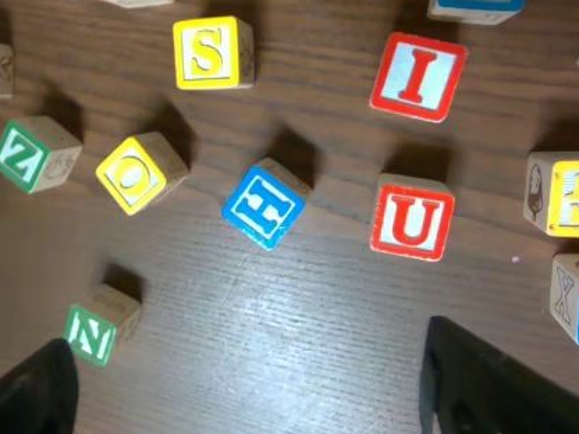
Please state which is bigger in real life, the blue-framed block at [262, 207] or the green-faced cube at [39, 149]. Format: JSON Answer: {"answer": "green-faced cube"}
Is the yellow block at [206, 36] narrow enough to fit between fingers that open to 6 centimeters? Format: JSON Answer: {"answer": true}
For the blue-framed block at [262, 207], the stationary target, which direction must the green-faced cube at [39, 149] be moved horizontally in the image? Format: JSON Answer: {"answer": "right"}
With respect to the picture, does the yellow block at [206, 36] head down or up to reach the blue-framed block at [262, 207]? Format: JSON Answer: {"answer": "down"}
